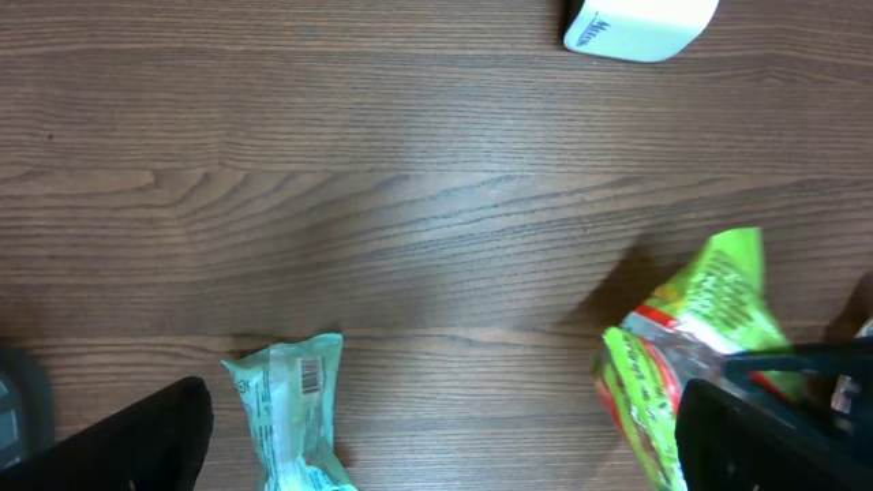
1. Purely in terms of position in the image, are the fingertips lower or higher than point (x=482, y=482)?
In the image, the fingertips appear higher than point (x=482, y=482).
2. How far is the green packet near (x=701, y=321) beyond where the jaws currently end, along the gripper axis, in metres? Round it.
Looks like 0.15 m.
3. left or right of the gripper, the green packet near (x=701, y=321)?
Right.
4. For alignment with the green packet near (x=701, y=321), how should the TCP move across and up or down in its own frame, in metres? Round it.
The gripper should go 0.16 m to the right and 0.09 m down.
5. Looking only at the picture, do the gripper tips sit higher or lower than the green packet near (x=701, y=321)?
The gripper tips are lower in the picture.
